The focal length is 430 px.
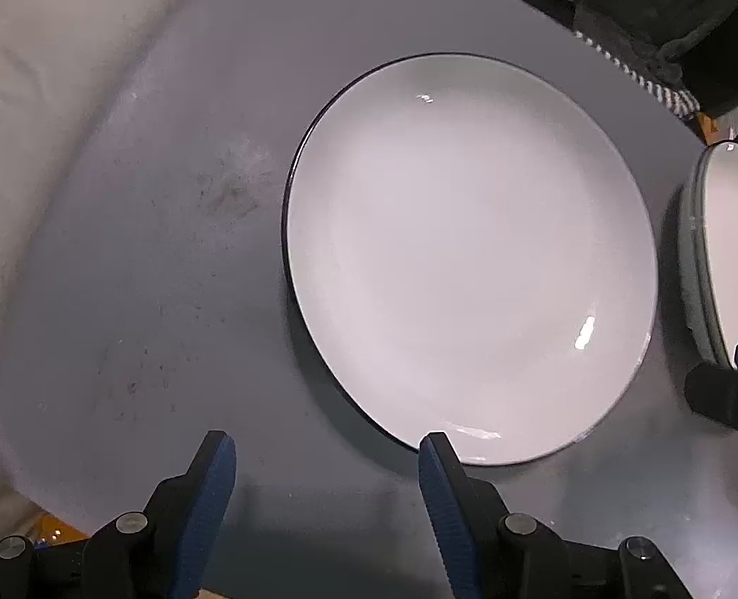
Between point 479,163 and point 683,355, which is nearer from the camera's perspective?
point 479,163

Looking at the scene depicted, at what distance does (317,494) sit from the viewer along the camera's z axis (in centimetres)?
16.4

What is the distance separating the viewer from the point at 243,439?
16.0 centimetres

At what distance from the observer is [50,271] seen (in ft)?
0.48

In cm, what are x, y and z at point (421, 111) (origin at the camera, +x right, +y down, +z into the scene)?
(2.5, -8.4, 18.0)

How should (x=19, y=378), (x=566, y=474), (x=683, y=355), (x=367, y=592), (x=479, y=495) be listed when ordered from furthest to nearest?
(x=683, y=355), (x=566, y=474), (x=367, y=592), (x=19, y=378), (x=479, y=495)

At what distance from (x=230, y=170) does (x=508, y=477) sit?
0.605 ft

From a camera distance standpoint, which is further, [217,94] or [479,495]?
[217,94]

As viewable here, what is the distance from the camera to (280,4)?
0.18 meters

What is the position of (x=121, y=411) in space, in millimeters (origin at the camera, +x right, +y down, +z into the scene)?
(-100, 45, 150)

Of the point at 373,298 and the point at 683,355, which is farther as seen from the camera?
the point at 683,355

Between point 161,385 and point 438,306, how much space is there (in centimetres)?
11.7

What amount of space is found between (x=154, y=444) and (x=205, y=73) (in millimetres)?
167

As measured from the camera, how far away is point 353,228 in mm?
173

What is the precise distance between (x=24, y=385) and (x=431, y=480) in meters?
0.17

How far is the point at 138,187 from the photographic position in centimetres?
15.9

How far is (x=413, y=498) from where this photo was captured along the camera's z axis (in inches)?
6.79

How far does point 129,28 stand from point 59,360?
0.48 meters

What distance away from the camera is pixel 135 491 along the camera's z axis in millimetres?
147

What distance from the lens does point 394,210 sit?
177mm

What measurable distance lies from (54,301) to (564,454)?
0.804 ft

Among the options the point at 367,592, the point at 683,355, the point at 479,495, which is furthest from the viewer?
the point at 683,355

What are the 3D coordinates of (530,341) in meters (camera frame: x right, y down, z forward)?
(0.072, 0.018, 0.182)
